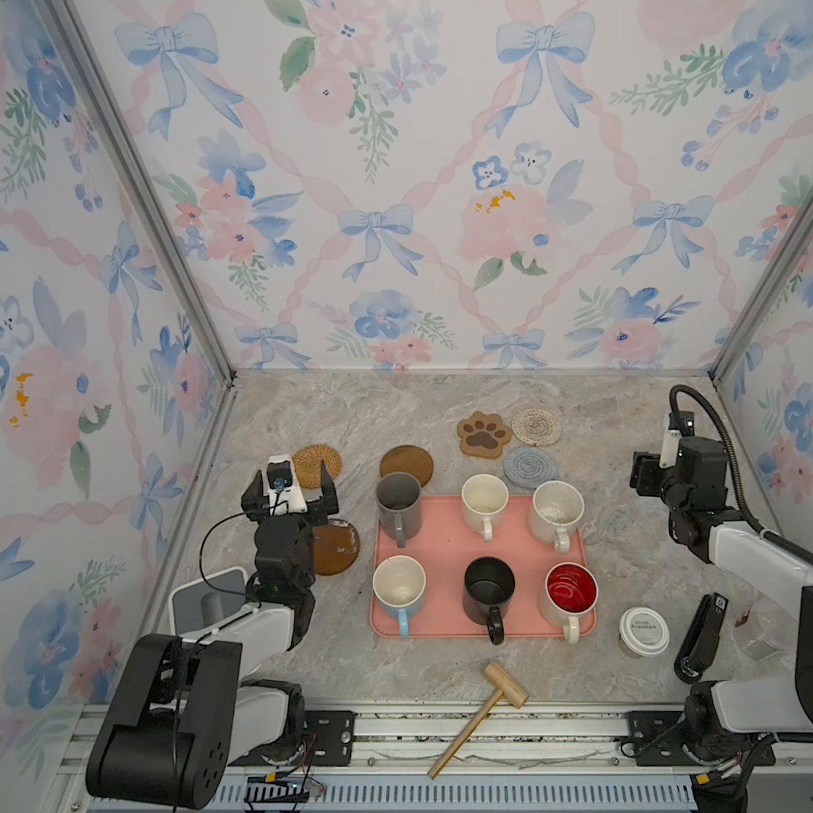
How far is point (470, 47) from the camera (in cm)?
77.6
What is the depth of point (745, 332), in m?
1.133
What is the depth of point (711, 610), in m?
0.841
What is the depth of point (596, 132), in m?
0.859
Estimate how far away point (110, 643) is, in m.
0.844
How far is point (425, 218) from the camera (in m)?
0.974
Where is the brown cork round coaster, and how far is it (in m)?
(403, 459), 1.065 m
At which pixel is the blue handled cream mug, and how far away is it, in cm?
(400, 585), 89.3 cm
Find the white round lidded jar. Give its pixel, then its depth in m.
(645, 631), 0.792 m
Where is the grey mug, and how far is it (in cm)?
(400, 493), 89.5 cm
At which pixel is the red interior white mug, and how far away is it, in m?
(567, 594), 0.873 m
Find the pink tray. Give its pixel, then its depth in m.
(445, 542), 0.949 m
